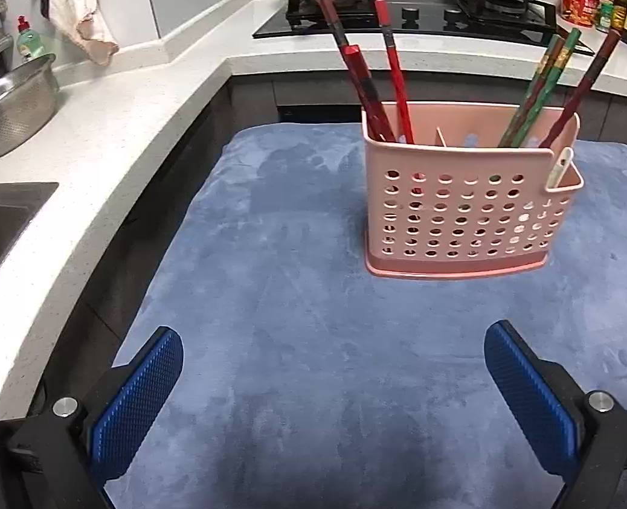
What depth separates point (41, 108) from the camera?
0.530 metres

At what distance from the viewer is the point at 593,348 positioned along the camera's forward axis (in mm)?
260

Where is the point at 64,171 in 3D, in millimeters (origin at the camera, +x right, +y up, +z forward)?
(-349, 105, 425)

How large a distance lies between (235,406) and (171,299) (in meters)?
0.132

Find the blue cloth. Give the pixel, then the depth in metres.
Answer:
(329, 399), 0.277 metres

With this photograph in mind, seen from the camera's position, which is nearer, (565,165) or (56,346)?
(565,165)

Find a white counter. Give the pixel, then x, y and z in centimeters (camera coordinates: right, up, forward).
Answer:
(99, 139), at (-32.4, 16.4, 47.1)

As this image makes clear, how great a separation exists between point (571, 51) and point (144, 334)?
0.446 metres

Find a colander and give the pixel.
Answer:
(8, 108)

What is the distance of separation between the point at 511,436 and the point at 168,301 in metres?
0.332

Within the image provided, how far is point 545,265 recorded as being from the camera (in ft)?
1.061

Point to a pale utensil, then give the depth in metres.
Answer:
[561,166], 0.267 metres

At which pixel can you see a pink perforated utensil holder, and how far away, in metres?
(467, 212), 0.268 metres

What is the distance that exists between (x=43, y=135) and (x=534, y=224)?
75.7 cm

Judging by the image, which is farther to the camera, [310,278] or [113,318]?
[113,318]

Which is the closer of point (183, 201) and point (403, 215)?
point (403, 215)

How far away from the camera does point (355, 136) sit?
491mm

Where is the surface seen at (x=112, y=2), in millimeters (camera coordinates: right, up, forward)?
(-422, 497, 544)

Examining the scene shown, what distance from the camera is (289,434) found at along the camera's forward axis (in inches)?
10.31

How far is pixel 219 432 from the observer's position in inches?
10.51

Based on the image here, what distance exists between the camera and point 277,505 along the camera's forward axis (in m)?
0.226

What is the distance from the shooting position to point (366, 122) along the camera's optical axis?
25.9 cm
